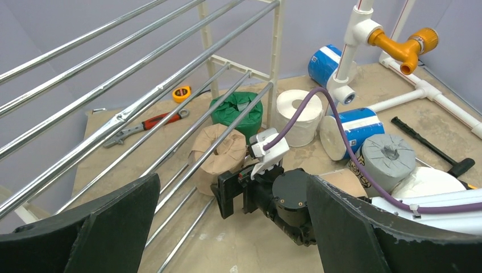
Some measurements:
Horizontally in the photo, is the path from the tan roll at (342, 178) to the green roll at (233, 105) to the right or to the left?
left

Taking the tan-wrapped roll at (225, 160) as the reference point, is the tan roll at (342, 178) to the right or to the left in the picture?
right

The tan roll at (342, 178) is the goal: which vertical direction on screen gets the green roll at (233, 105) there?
down

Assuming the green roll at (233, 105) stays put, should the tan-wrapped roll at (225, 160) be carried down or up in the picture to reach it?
up

